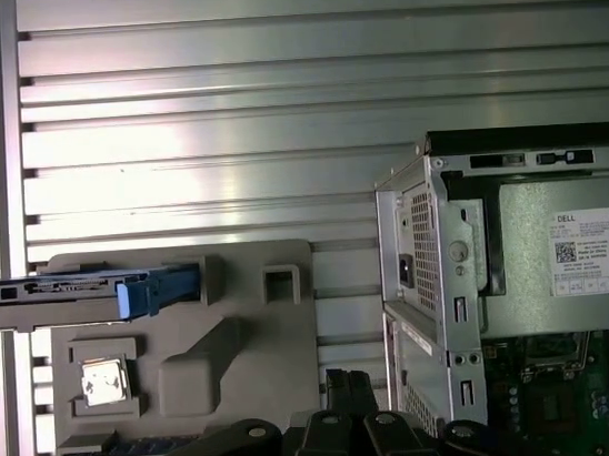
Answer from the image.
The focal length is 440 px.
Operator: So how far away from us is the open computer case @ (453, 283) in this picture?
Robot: 20.0 cm
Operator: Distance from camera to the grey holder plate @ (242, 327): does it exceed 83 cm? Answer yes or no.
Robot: no
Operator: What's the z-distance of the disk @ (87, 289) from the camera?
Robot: 22.1 cm
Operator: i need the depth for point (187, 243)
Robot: 37.6 cm
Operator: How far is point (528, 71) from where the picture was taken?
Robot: 37.6 cm
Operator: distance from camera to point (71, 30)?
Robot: 38.2 cm
